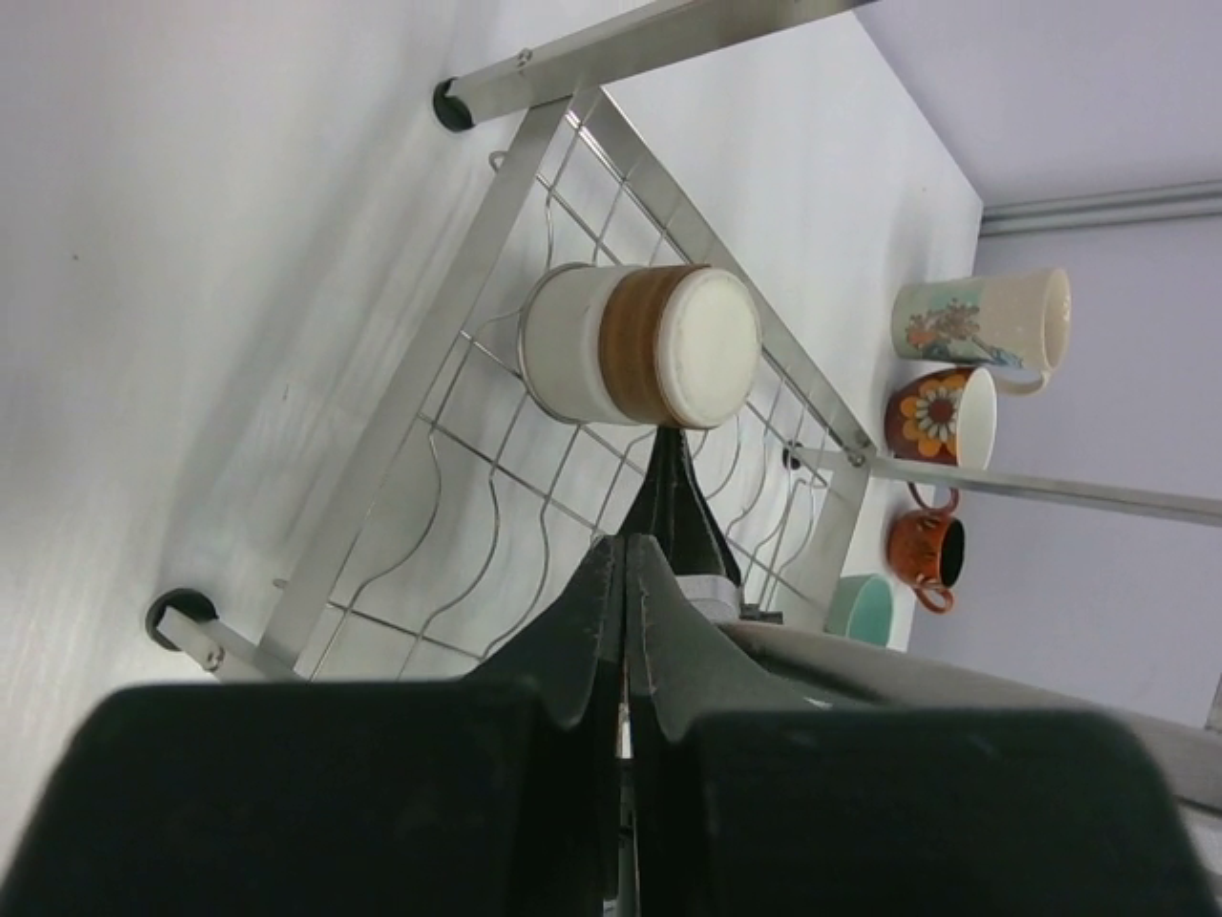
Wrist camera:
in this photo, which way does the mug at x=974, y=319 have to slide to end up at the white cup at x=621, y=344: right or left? Left.
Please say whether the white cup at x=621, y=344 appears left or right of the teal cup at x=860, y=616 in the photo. Left.
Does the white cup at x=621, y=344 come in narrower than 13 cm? Yes.
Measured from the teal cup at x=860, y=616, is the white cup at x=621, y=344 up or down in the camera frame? Up.
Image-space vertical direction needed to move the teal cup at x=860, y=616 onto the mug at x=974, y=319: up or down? Up.
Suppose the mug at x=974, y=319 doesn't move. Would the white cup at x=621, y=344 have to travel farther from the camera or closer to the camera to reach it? Farther.
